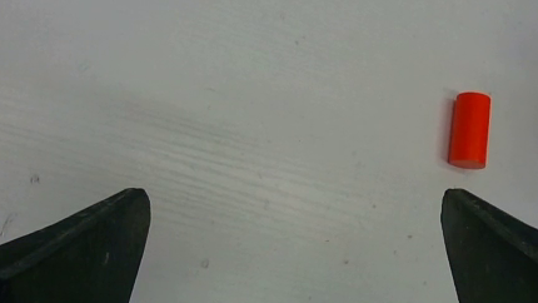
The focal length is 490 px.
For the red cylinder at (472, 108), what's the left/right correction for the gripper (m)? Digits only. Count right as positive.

0.117

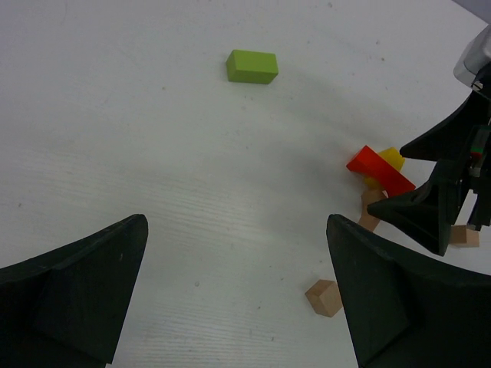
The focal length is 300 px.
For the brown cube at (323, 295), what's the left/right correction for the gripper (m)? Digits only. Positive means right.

0.076

